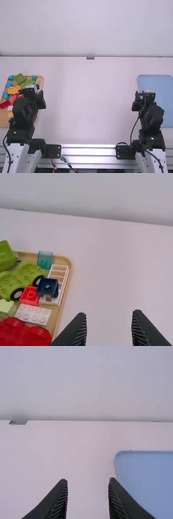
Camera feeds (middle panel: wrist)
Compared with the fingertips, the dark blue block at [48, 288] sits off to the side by 11.3 cm to the left.
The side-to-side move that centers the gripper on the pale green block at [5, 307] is 18.8 cm to the left.
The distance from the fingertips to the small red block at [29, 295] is 27.7 cm.
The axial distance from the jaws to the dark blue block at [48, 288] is 18.3 cm.
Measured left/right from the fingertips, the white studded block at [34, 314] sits 14.2 cm to the left.
